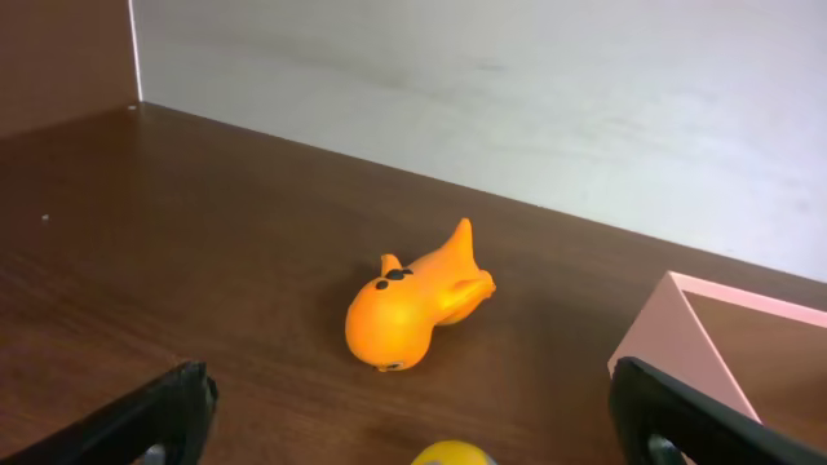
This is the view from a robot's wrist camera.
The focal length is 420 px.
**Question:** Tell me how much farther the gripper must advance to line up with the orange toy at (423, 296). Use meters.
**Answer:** 0.18m

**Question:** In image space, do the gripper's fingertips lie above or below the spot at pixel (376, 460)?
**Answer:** above

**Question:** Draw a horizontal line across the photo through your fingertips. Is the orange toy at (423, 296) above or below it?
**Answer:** above

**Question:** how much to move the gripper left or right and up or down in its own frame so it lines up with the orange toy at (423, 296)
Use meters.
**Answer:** right by 0.01m and down by 0.10m

